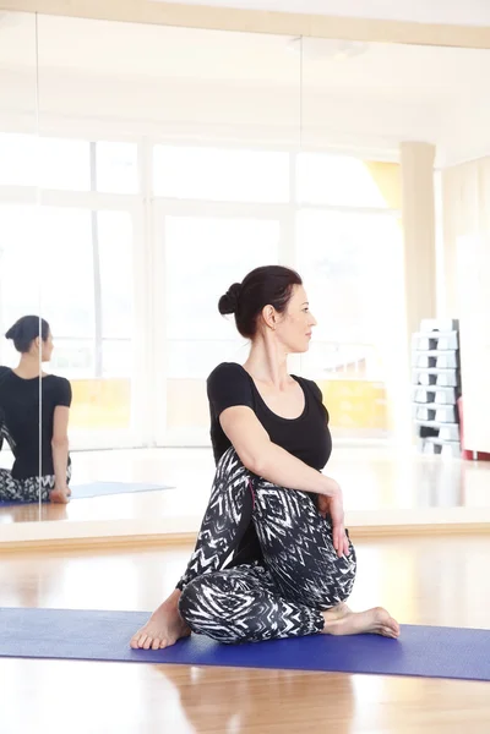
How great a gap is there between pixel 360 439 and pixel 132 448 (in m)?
0.98

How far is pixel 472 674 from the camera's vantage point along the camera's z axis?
2508mm

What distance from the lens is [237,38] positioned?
15.3 feet

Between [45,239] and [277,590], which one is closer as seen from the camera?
[277,590]

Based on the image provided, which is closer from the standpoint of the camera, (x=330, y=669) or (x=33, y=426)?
(x=330, y=669)

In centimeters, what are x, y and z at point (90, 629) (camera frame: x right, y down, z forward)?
(-41, 70, 294)

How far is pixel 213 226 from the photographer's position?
15.2 feet

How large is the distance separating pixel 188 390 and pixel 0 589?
134 cm

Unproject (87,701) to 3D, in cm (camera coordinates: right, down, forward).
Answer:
(-33, 71, 234)

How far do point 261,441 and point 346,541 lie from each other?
1.13 ft

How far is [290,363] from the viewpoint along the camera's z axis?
4.70 metres

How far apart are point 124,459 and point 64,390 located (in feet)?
1.22

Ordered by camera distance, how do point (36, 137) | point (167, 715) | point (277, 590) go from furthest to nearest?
point (36, 137) > point (277, 590) > point (167, 715)

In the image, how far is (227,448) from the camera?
113 inches

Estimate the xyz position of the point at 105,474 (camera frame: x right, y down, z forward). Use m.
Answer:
(-0.57, 0.44, 4.53)

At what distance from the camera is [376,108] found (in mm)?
4754

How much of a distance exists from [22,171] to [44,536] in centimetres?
146

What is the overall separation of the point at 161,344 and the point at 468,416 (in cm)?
141

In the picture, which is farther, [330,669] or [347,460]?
[347,460]

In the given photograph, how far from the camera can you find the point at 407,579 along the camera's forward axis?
3719mm

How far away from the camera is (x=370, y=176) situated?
185 inches

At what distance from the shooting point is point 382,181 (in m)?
4.70

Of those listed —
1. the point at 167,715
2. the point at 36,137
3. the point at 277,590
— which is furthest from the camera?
the point at 36,137
